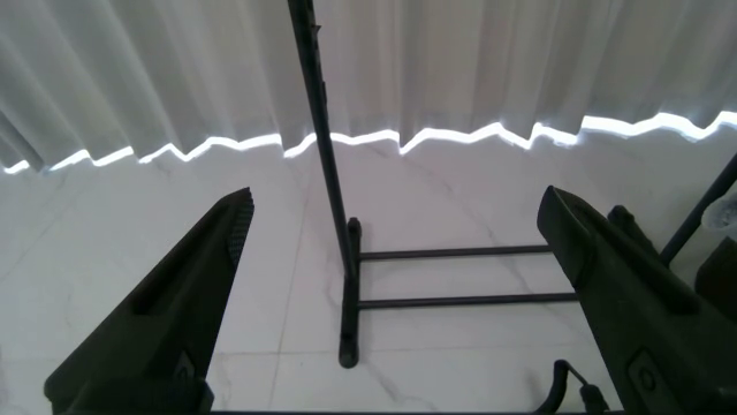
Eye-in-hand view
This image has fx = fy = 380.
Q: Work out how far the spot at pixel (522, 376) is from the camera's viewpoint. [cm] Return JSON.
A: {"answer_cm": 72.9}
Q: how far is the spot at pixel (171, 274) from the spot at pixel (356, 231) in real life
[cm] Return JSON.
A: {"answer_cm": 85.6}
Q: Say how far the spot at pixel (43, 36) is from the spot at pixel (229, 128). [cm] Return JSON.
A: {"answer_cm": 57.9}
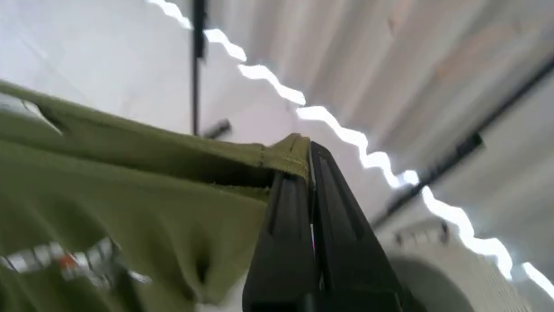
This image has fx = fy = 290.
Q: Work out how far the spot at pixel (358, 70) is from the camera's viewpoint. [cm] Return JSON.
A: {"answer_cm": 127.0}
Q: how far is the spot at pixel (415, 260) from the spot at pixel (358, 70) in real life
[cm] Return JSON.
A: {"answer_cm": 80.9}
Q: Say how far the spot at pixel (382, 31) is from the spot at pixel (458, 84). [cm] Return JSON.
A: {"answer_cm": 34.2}
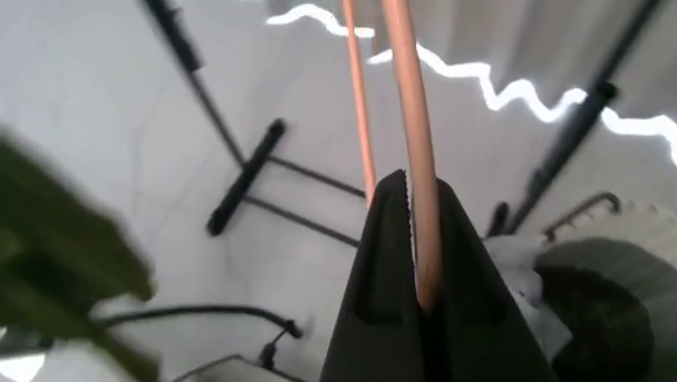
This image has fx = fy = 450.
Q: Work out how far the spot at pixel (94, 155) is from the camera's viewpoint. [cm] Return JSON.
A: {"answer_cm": 144.8}
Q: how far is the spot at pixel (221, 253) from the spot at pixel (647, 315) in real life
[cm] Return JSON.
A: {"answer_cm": 107.0}
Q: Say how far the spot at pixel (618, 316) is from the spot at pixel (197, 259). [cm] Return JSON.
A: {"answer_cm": 108.7}
